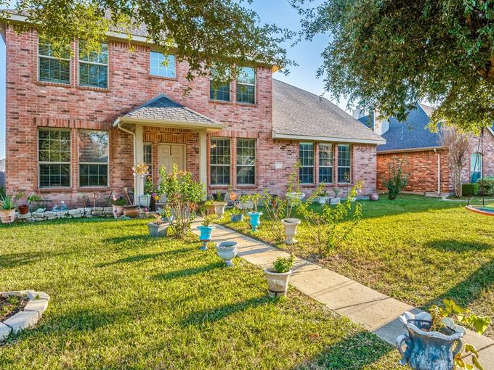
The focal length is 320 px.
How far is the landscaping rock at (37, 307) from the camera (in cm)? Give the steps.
Endpoints: (23, 308), (47, 308)
Real size: about 26.2 cm
Apparent size = 47 - 23 = 24 px
Depth = focal length * real size / apparent size = 320 * 26.2 / 24 = 349.3 cm
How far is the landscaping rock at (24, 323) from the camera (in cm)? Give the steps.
Endpoints: (8, 326), (39, 313)
Real size: about 35.1 cm
Apparent size = sqrt((39 - 8)^2 + (326 - 313)^2) = 34 px
Depth = focal length * real size / apparent size = 320 * 35.1 / 34 = 330.4 cm
